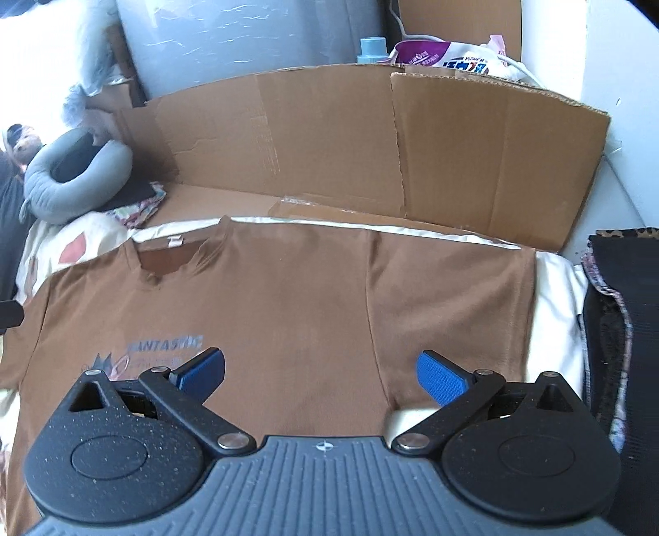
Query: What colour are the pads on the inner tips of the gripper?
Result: Bright blue
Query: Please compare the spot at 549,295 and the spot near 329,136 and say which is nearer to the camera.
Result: the spot at 549,295
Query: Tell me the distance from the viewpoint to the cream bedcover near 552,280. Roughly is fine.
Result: about 29cm
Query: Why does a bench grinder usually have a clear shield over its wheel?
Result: It protects the user's face and eyes from sparks and flying bits while letting them see the work.
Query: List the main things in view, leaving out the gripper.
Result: T-shirt, cardboard box, neck pillow, white sheet, plastic packet, light blue cap, dark fabric item
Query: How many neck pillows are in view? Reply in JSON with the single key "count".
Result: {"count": 1}
